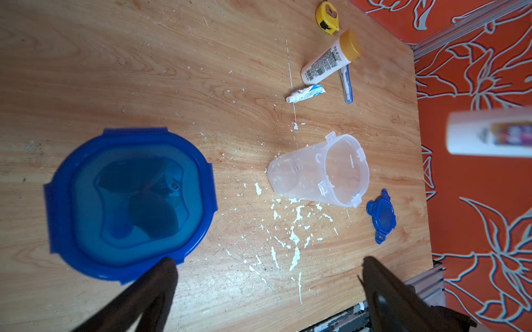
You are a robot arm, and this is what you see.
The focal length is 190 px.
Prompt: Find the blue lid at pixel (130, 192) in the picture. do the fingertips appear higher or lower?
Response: The fingertips are lower in the picture.

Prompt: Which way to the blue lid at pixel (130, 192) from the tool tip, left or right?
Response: The answer is left.

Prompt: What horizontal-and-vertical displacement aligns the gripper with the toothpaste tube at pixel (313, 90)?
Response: 8.9 centimetres right and 3.6 centimetres up, then it's aligned.

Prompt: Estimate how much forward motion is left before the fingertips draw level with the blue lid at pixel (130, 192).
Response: Looks like 2.9 centimetres.

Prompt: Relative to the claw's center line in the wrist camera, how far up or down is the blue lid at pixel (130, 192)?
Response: You need 2.2 centimetres up.

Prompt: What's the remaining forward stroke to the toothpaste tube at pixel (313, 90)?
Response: Looks like 33.2 centimetres.

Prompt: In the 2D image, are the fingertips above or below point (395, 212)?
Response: The fingertips appear below point (395, 212) in the 2D image.

